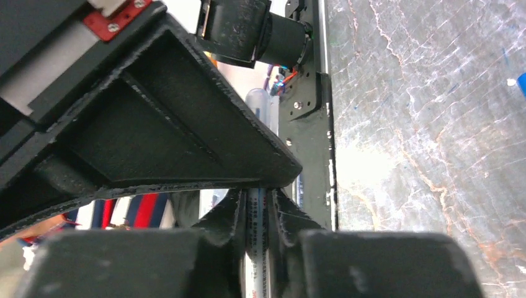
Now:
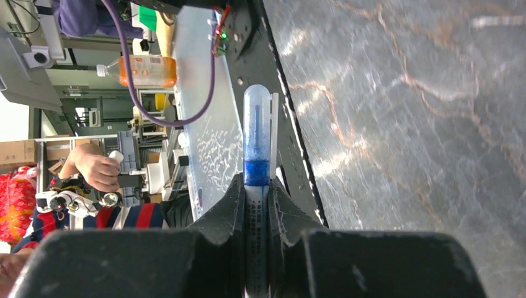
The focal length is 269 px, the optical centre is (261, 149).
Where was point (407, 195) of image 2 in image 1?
out of view
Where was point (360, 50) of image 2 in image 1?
[415, 208]
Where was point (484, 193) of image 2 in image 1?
out of view
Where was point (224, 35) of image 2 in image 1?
[282, 89]
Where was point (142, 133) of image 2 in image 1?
hidden
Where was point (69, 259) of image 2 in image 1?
on the gripper
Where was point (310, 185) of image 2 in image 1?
hidden
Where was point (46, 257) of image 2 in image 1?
on the gripper
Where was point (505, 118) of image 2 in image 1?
out of view
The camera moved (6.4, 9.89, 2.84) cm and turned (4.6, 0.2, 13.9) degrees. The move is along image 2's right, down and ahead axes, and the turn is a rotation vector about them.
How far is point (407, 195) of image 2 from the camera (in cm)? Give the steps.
Same point in image 1: out of view, so can't triangulate
Depth ≈ 15.7 cm
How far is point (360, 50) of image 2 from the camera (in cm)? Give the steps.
Same point in image 1: (415, 208)
Lens distortion: small
Corrected for the turn = (415, 208) rotated by (-4.6, -0.2, -13.9) degrees = (429, 191)
Parallax in y = 191 - 50 = 141 px
Pixels from centre = 191 - 149 = 42 px
Depth = (focal length × move down - pixels from centre × move ahead) / parallax = (269 × 9.89 - 42 × 2.84) / 141 = (2660.41 - 119.28) / 141 = 2541.13 / 141 = 18.0 cm
